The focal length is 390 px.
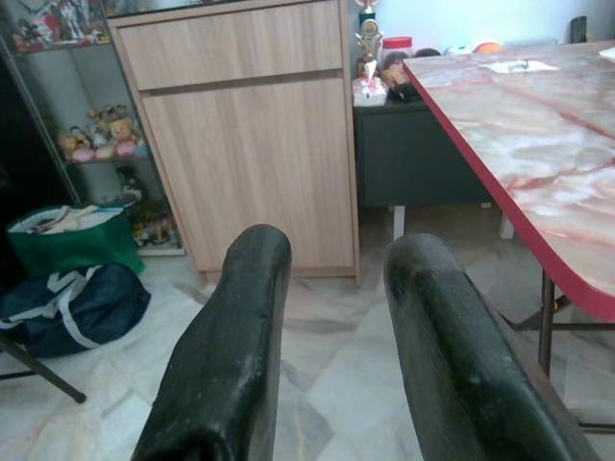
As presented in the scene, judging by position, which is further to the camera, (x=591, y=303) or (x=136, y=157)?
(x=136, y=157)

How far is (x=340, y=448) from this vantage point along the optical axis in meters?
0.871

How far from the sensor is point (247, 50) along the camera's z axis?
3.081 feet

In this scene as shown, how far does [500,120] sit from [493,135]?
6.3 cm

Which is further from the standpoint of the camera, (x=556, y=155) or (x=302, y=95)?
(x=302, y=95)

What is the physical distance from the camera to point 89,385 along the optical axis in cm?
107.2

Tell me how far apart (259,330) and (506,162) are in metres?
0.377

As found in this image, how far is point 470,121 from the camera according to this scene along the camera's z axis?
0.495 meters

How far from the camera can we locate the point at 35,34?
1242 millimetres

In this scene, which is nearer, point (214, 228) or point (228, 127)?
point (228, 127)

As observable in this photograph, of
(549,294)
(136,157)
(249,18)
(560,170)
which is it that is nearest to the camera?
(560,170)

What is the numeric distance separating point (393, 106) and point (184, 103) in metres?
0.581

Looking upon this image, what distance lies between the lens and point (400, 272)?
0.300 ft

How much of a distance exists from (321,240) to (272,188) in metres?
0.229

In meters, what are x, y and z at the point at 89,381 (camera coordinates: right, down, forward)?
(-0.617, 0.428, 1.084)

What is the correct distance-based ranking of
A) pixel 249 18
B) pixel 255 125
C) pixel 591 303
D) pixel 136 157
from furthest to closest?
pixel 136 157
pixel 255 125
pixel 249 18
pixel 591 303

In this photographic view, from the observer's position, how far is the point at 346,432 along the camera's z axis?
89.9 cm

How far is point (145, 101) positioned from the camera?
102.4 cm

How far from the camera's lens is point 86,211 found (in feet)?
4.703

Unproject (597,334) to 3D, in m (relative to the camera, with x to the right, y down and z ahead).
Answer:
(0.792, 0.293, 1.070)

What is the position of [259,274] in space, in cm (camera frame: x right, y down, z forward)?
(-1.0, 0.9, 8.1)

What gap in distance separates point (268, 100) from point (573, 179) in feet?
2.614

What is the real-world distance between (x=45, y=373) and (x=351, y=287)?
871 millimetres
